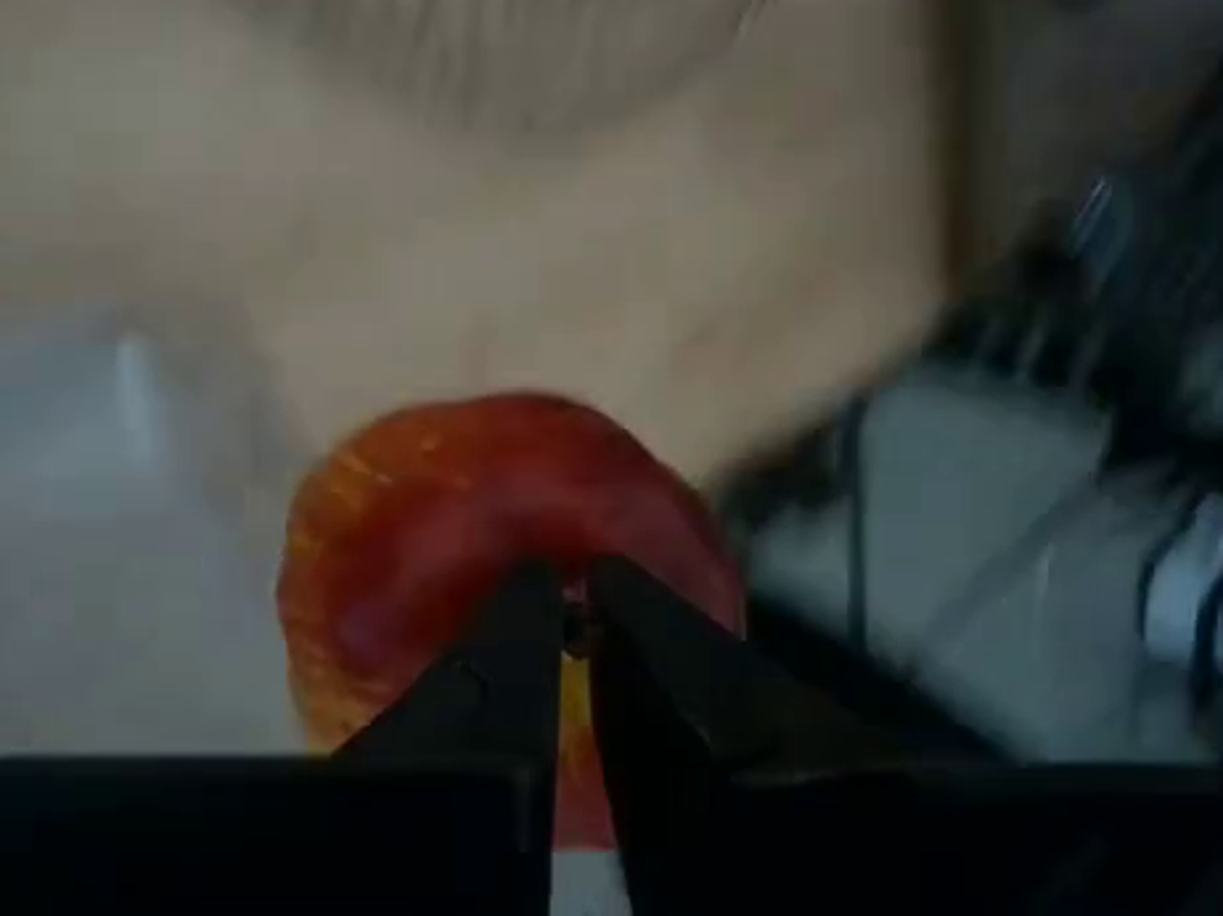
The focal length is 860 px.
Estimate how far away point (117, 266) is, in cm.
27.9
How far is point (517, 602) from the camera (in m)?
0.088
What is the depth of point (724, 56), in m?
0.387
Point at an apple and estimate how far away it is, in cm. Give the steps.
Pixel: (483, 483)
Endpoints: (279, 603), (690, 488)
Size in the image = √((690 - 279)² + (603 - 488)²) = 427 px
Physical size ≈ 6.3 cm
Distance = focal length × physical size / size in the image = 860 × 6.3 / 427 = 12.7 cm
